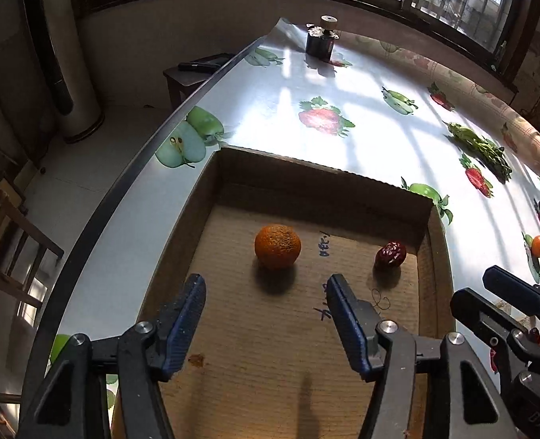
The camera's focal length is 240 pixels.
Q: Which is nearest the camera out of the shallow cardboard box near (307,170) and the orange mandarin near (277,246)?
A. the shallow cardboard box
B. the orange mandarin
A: B.
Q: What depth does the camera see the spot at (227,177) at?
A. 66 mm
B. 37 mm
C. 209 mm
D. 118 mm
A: C.
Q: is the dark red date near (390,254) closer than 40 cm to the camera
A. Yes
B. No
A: A.
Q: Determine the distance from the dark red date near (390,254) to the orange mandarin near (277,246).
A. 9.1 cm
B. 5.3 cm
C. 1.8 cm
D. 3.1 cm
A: A.
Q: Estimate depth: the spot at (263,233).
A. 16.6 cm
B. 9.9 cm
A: A.
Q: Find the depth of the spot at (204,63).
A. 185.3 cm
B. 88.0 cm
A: B.
